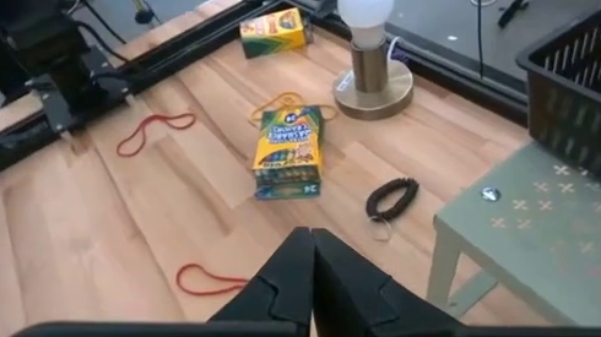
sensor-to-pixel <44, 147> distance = 22.4 in.
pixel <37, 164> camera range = 21.5 in.
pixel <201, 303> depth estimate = 14.2 in.
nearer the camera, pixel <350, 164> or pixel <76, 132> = Pixel <350, 164>.
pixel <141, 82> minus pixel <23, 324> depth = 9.5 in.
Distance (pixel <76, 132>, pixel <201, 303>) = 14.7 in.
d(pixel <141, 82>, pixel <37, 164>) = 7.7 in.
